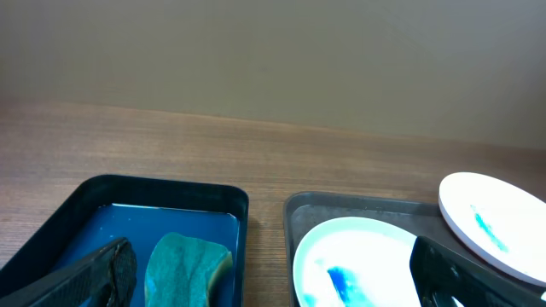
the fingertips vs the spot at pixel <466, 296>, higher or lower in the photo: higher
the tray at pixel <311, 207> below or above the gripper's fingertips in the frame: above
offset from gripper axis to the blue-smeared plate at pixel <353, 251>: right: 9.3 centimeters, down: 17.0 centimeters
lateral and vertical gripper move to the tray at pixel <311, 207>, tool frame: right: 5.3 centimeters, down: 16.4 centimeters
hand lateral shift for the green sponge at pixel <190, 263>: left: 7.4 centimeters
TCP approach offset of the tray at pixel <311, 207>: 24.3 centimeters
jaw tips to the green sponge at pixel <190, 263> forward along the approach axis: 10.9 centimeters
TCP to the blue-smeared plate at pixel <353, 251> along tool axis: 16.7 centimeters
